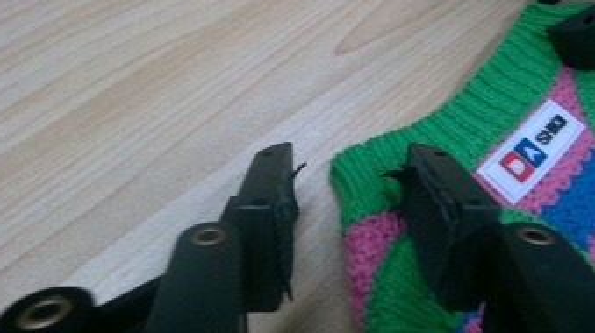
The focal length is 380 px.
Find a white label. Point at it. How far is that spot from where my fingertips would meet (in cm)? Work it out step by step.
Where the fingertips would meet: at (357, 204), depth ~ 11.2 cm
White label: at (536, 146), depth ~ 11.1 cm
Ahead = object depth - fingertip depth = 11.1 - 11.2 = -0.1 cm
Right of the fingertips ~ 5.2 cm
Down from the fingertips ~ -1.7 cm
Total distance = sqrt(ahead**2 + right**2 + down**2) = sqrt((-0.1)**2 + 5.2**2 + (-1.7)**2) = 5.5 cm
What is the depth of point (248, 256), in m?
0.075
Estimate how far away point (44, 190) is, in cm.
10.8
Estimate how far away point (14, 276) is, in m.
0.098
